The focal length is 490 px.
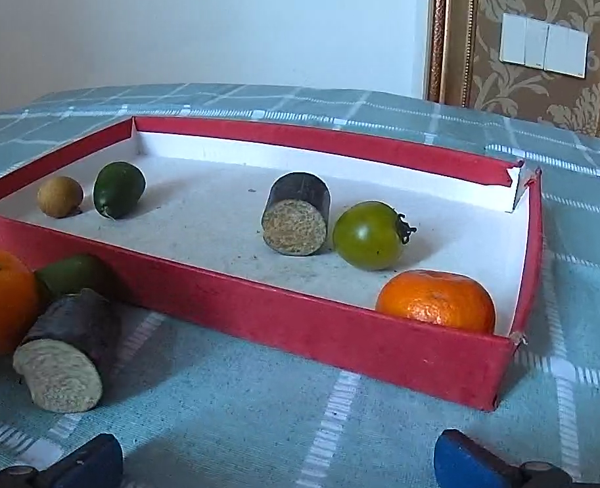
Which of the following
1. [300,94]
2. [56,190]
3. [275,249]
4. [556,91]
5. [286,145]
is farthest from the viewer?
[556,91]

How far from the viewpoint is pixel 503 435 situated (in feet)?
0.507

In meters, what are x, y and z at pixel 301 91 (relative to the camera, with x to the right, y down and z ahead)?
(0.003, -0.201, 0.627)

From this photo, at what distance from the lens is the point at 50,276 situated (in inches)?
7.32

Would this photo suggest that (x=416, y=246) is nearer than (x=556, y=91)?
Yes

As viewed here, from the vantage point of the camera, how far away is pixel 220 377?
0.180 m

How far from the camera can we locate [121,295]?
0.215 m

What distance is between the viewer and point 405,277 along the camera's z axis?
18.3 centimetres

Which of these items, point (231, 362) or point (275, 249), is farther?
point (275, 249)

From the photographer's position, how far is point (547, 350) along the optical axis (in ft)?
0.640

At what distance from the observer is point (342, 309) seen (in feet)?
0.537

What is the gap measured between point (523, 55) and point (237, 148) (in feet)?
2.127

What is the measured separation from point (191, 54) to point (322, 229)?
76.2cm

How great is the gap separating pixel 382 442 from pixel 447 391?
3.2 centimetres

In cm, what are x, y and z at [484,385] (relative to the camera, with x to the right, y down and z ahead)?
(6.5, 4.7, 15.8)

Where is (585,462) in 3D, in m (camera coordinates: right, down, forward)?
(0.104, 0.073, 0.142)

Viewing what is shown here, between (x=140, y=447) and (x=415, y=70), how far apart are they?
2.812 ft

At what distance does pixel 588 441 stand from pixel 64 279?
21.8 centimetres

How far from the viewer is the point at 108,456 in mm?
110

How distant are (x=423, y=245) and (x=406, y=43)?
2.343 feet

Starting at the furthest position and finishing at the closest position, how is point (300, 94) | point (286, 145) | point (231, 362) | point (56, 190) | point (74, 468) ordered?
point (300, 94), point (286, 145), point (56, 190), point (231, 362), point (74, 468)

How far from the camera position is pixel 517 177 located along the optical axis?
29.8 centimetres

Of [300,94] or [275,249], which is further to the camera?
[300,94]
